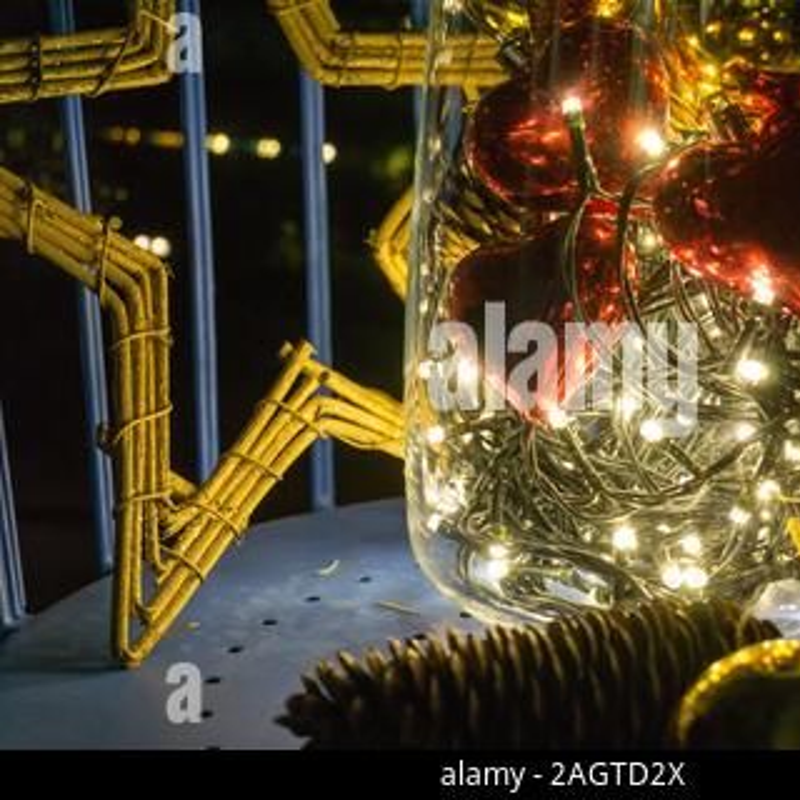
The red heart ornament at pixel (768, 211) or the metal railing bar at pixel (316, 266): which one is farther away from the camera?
The metal railing bar

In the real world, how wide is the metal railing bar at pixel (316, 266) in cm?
~0.9 cm

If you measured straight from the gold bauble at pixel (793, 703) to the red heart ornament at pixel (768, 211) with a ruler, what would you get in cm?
~16.8 cm

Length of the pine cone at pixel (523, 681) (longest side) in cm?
~13.8 cm

